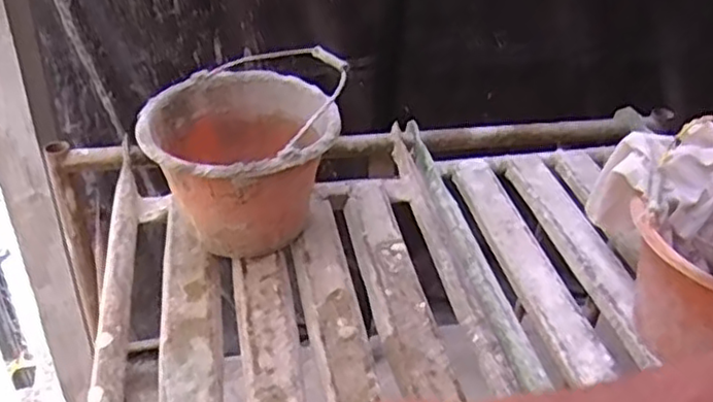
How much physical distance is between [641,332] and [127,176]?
0.844 m

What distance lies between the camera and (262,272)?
1051mm

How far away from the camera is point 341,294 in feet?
3.332

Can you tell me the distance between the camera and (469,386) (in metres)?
0.907

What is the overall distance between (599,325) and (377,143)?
563 millimetres

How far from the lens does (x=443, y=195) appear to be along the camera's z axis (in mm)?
1245

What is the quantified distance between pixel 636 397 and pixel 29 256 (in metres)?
2.315

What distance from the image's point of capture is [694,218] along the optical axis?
929mm

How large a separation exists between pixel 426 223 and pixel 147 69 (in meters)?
1.828

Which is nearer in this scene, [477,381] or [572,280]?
[477,381]

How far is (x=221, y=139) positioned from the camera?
116.5 cm

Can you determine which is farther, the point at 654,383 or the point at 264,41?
the point at 264,41

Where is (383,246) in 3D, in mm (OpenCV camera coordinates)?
(43, 72, 1107)

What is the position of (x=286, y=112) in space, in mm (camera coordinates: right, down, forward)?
(-114, -144, 1148)

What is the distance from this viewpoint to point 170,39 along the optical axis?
8.743 ft

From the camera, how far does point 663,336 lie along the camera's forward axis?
0.928 meters

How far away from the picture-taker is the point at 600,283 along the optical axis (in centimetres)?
107.7

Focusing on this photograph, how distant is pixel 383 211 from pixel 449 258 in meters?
0.143

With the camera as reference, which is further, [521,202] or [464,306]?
[521,202]

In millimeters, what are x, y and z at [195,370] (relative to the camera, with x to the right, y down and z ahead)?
(-202, 213, 882)

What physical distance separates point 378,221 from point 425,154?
23.6cm

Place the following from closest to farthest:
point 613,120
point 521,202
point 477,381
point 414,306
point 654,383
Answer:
point 654,383, point 477,381, point 414,306, point 521,202, point 613,120

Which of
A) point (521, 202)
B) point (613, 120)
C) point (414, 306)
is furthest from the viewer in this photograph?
point (613, 120)
